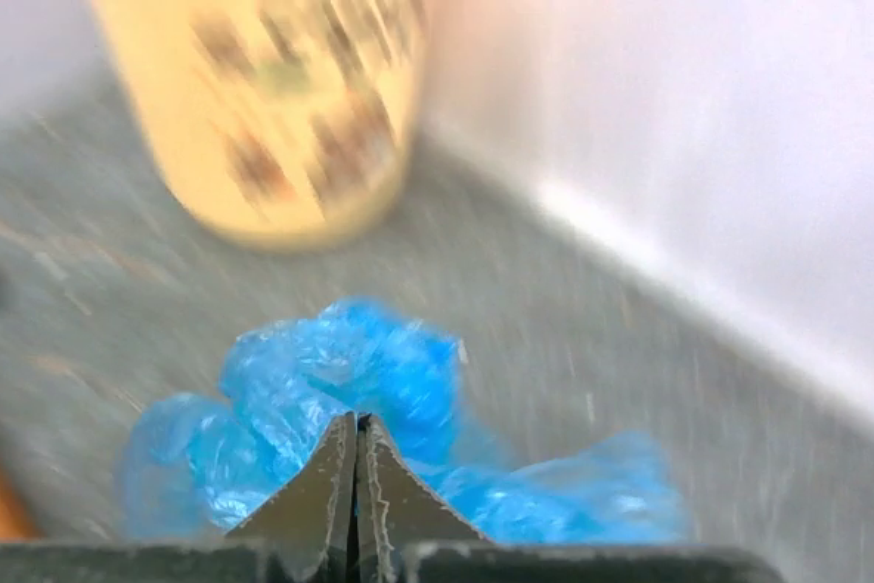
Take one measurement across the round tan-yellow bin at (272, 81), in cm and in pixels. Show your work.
Real span ≈ 19.6 cm
Edge pixels: (139, 124), (412, 124)
Apparent span = 412 − 139 = 273 px
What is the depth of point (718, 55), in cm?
39.2
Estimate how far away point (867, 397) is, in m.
0.442
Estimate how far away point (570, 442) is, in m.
0.425
